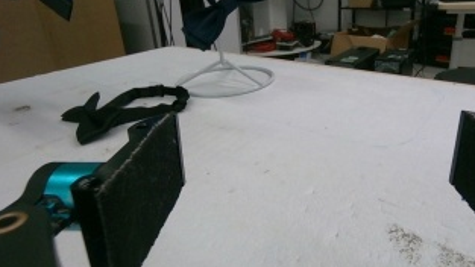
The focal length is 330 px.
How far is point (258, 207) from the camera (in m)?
0.214
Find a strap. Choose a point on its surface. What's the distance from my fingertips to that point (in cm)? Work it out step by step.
Where the fingertips would meet: pixel (308, 135), depth ~ 11.2 cm
Strap: pixel (96, 120), depth ~ 32.5 cm
Ahead = object depth - fingertip depth = 32.5 - 11.2 = 21.3 cm
Right of the fingertips ~ -19.3 cm
Down from the fingertips ~ -0.2 cm
Straight-line distance = sqrt(ahead**2 + right**2 + down**2) = sqrt(21.3**2 + (-19.3)**2 + (-0.2)**2) = 28.7 cm
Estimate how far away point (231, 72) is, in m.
0.522
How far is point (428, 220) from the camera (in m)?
0.193
